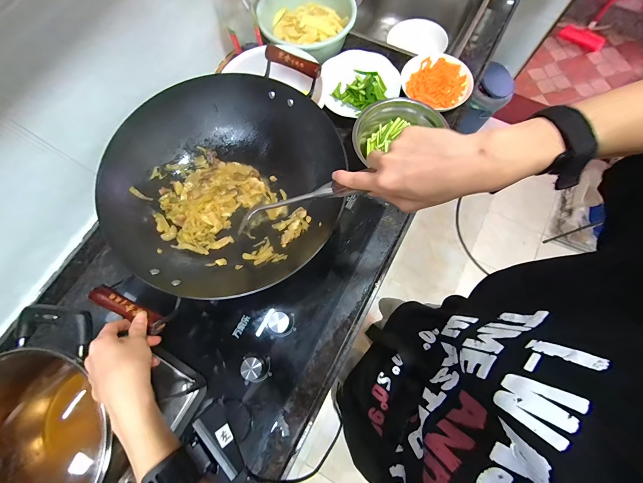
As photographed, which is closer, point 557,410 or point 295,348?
point 557,410

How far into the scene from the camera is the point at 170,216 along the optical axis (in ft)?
1.688

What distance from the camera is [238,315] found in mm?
554

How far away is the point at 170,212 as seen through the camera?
51.9 cm

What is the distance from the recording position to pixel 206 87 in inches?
20.92

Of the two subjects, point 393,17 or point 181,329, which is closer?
point 181,329

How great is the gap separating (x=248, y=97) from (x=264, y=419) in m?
0.617

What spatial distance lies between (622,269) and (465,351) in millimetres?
152

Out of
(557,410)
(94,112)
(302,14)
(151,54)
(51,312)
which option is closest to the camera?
(557,410)

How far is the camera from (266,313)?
548 millimetres

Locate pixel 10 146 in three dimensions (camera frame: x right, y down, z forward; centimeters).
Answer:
(-48.0, -14.7, 42.0)

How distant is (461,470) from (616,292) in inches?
7.58

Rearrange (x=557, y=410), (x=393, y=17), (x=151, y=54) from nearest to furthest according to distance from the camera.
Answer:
(x=557, y=410)
(x=151, y=54)
(x=393, y=17)

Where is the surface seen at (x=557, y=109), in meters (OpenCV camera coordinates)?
(0.198, -0.110, 0.228)

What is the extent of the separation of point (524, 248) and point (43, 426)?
1810 millimetres

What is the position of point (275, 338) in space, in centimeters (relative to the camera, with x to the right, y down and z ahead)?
(-9.1, 19.2, 53.8)

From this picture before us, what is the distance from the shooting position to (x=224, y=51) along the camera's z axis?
2.193 ft

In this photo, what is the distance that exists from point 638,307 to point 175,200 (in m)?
0.631

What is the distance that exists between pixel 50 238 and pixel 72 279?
0.093m

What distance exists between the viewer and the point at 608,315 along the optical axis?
8.49 inches

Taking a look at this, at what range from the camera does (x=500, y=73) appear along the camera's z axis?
140.0 centimetres

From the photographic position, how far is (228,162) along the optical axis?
579 millimetres

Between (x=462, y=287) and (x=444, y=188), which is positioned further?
(x=462, y=287)
